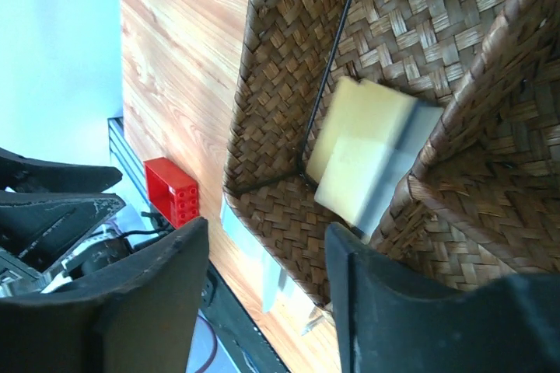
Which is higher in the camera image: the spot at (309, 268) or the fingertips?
The fingertips.
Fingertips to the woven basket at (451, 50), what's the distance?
13.1 cm.
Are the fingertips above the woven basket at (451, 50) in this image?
No.
